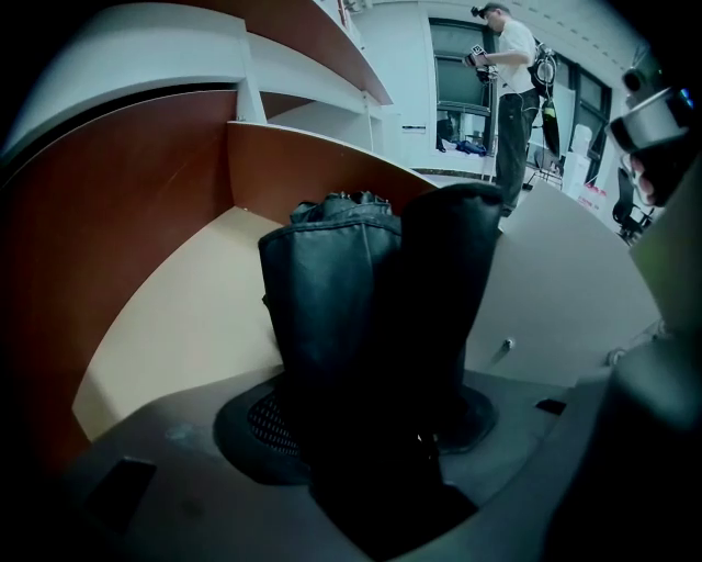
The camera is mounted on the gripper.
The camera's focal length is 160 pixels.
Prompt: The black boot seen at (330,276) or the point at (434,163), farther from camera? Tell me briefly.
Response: Farther: the point at (434,163)

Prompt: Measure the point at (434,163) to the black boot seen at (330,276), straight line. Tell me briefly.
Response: About 302.5 centimeters.

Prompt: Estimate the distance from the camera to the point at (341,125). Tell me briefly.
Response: Its depth is about 45.3 centimeters.

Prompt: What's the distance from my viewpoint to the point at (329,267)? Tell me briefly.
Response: The depth is 7.5 centimeters.

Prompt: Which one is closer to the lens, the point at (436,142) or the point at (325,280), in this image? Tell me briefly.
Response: The point at (325,280), I think.

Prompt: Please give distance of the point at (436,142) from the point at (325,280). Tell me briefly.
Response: Estimated: 300.0 centimeters.

